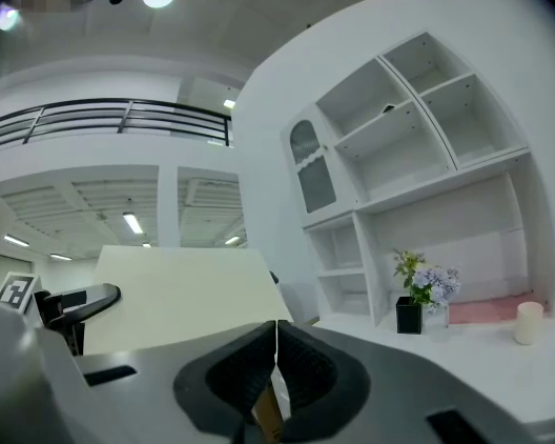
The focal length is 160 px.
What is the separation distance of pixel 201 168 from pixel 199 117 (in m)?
1.120

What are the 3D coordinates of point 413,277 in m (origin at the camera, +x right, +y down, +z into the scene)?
(0.413, 0.157, 0.373)

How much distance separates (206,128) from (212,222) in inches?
94.57

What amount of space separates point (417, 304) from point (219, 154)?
2.310 meters

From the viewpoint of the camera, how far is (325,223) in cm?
72.4

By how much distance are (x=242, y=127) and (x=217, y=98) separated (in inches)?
77.24

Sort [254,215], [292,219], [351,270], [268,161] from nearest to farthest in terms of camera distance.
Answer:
[351,270] < [292,219] < [268,161] < [254,215]

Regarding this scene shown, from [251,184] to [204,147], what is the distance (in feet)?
2.708

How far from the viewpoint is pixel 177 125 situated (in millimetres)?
1920

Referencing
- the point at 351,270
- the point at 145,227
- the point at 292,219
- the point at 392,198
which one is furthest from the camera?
the point at 145,227

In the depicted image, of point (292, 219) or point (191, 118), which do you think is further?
point (191, 118)

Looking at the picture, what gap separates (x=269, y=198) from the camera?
4.917 feet

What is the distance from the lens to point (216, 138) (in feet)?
7.322

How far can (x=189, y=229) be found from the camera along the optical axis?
403.1cm

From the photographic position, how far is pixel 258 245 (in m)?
1.658

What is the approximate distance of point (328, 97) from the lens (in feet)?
2.344

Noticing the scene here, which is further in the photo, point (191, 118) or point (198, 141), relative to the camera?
point (191, 118)

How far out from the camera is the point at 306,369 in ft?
0.210

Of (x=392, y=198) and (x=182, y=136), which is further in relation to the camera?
(x=182, y=136)

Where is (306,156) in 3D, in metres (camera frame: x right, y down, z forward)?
(0.148, -0.343, 0.799)

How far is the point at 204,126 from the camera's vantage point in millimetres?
2148

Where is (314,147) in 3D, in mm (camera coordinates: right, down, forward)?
(183, -373, 756)

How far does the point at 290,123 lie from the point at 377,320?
1.116 metres
